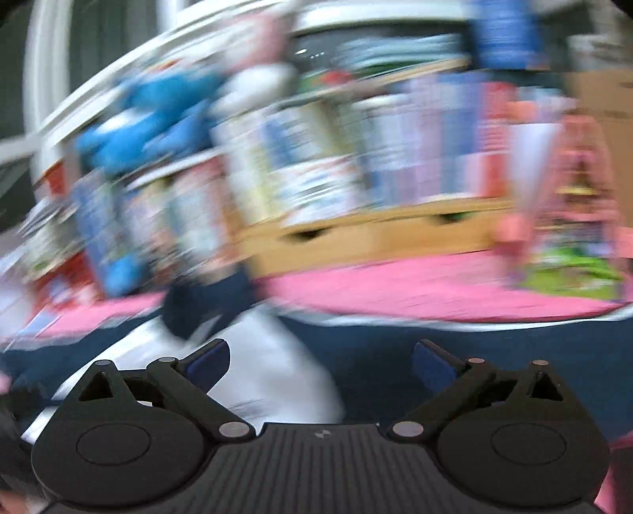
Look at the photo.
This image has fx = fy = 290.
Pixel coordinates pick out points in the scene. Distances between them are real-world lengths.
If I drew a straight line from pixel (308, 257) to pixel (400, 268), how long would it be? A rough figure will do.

~0.14m

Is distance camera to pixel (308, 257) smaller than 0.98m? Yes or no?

Yes

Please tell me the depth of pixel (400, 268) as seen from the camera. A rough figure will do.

~0.43m

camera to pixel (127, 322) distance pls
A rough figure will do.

~0.40m

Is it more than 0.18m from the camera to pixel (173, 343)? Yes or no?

Yes

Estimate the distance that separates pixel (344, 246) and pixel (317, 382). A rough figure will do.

~0.26m

